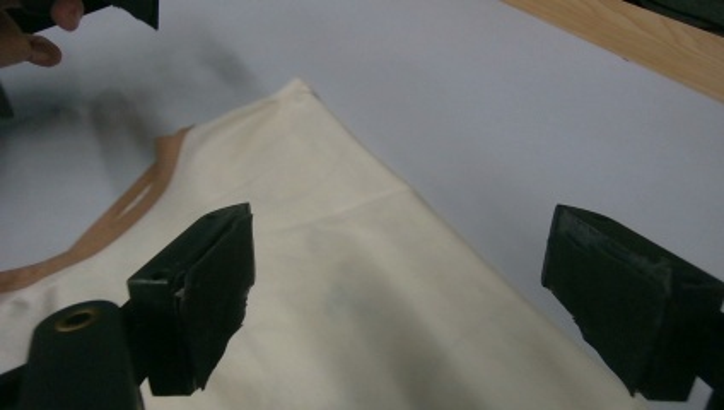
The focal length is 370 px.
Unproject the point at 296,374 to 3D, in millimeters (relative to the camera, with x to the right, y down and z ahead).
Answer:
(-27, 71, 155)

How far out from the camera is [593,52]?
0.25m

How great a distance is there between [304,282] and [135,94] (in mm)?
225

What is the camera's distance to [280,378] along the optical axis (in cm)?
15.5

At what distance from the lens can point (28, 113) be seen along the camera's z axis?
11.66 inches

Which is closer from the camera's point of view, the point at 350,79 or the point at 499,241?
the point at 499,241

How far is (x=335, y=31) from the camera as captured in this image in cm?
30.7

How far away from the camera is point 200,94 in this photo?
27.9 centimetres

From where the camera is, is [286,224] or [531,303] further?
[286,224]

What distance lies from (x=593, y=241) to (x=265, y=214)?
16.3cm

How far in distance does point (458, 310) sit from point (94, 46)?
1.298 ft

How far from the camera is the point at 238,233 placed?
0.09 m

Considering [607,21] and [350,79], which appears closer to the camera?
[350,79]

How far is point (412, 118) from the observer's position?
234 mm

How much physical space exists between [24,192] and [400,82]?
0.26 meters

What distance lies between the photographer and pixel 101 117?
280mm

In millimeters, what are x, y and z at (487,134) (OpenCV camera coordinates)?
(74, -42, 219)

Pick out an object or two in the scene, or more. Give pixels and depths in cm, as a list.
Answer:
- cloth (342, 282): 17.6 cm
